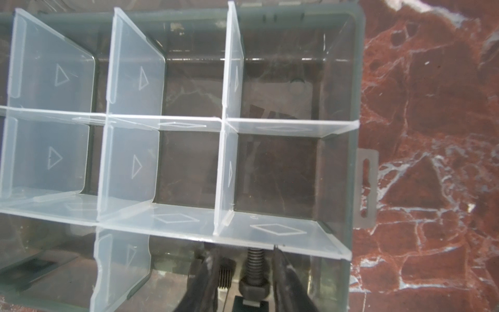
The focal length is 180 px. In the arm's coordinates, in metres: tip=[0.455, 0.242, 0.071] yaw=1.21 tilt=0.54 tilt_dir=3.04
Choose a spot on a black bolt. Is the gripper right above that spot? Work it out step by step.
Black bolt: pixel (253, 270)
Spot straight below the gripper: (251, 223)
Offset right in the picture ~ 0.002 m
Offset up in the picture ~ -0.029 m
Picture right, in the arm's axes = (cos(yaw), sin(yaw)) = (cos(1.21), sin(1.21)) = (0.353, 0.936)
Picture up, in the arm's axes = (-sin(yaw), cos(yaw)) = (-0.936, 0.353)
Move = offset right * picture right + offset up * picture up = 0.002 * (0.353, 0.936) + (-0.029) * (-0.936, 0.353) = (0.028, -0.008) m
New position = tip + move = (0.455, 0.242) + (0.028, -0.008) = (0.483, 0.234) m
Length of the move = sqrt(0.028**2 + (-0.008)**2) = 0.029 m
Lined up (within 0.02 m)? 0.029 >= 0.02, so no
